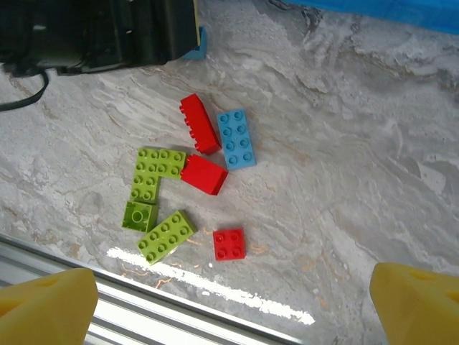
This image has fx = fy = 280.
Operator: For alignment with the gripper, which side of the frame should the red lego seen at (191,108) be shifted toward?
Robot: right
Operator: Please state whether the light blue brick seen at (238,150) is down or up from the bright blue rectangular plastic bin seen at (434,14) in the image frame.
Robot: down
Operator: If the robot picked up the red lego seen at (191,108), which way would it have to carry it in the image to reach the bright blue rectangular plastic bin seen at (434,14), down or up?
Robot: up
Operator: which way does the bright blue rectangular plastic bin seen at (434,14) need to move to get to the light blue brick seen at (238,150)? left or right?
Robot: left
